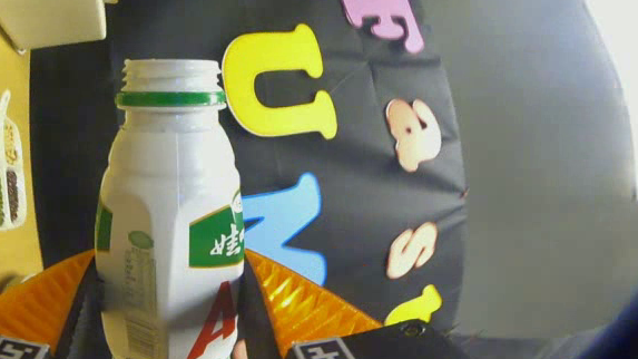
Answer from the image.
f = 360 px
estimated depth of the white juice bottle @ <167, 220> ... 103mm
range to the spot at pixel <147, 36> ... 782mm
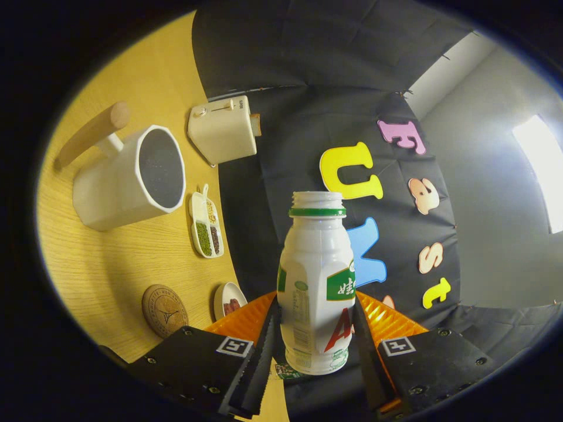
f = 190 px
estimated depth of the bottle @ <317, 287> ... 102mm
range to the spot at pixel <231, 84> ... 970mm
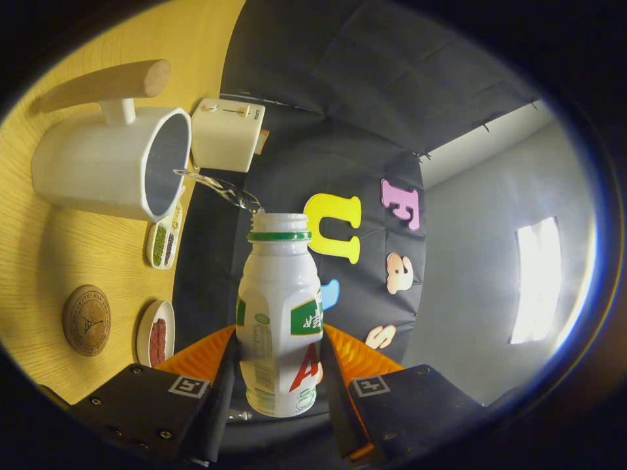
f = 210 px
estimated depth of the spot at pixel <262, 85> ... 917mm
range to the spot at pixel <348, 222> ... 1054mm
